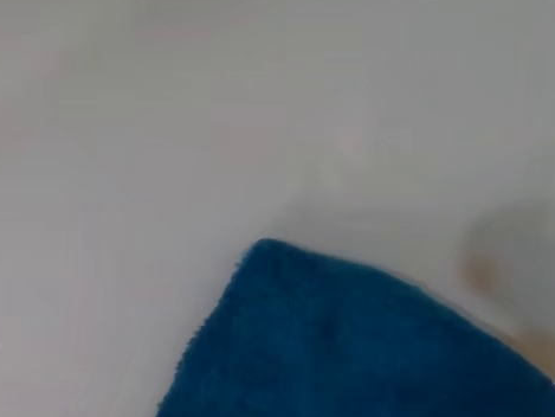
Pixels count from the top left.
Q1. Calculate the distance from the worktop at (144,77) to the stains at (546,347).
A1. 5.8 inches

Q2. Guess how far the worktop at (144,77) is from the lens.
A2. 8.8 inches

Q3. Camera distance of the stains at (546,347)?
A3. 8.6 inches

Q4. How far is the spot at pixel (23,366) from me, looking through this camera?
A4. 8.7 inches

Q5. Give me the range from the camera to the spot at pixel (49,43).
A5. 8.8 inches

